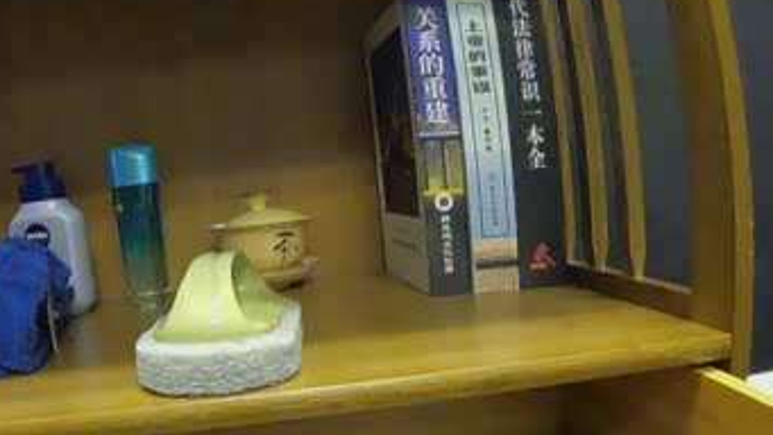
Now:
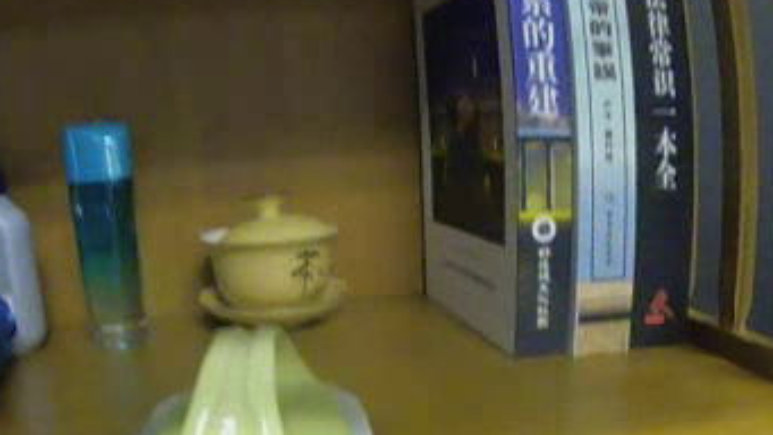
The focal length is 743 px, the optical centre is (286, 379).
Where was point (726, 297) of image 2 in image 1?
[588, 245]
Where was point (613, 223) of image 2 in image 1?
[496, 195]
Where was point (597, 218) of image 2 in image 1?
[483, 192]
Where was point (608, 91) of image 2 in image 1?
[485, 101]
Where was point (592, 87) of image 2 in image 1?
[472, 98]
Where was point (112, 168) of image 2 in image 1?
[143, 176]
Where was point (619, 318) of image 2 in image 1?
[509, 264]
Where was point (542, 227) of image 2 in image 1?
[443, 201]
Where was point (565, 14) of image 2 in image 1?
[450, 48]
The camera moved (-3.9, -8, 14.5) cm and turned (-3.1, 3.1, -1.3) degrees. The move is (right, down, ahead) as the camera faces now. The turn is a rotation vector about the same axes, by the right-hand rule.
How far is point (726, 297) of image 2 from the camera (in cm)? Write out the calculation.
Same point in image 1: (588, 245)
Lens distortion: too large to triangulate
Estimated depth ~ 32.6 cm
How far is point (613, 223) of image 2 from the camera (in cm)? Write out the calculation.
Same point in image 1: (496, 195)
Lens distortion: too large to triangulate
Estimated depth ~ 33.2 cm
